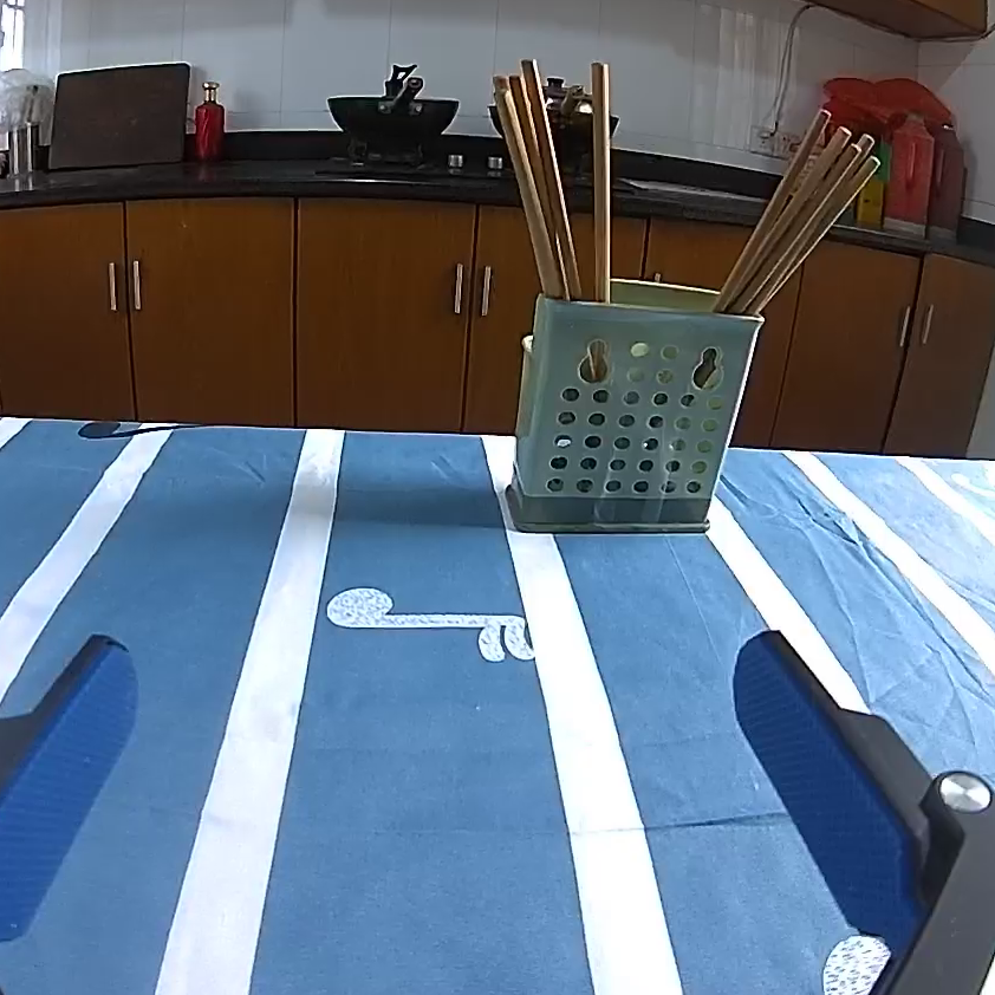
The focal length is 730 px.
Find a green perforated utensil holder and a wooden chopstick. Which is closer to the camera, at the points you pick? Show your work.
Green perforated utensil holder: pixel (628, 389), depth ≈ 40.2 cm
Wooden chopstick: pixel (785, 186), depth ≈ 34.2 cm
Comparison: 34.2 < 40.2
Closer: wooden chopstick
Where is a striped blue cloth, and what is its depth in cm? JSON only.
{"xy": [437, 879], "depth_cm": 21.3}
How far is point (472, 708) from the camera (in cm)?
29.5
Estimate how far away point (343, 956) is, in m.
0.182
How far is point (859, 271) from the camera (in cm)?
156.2
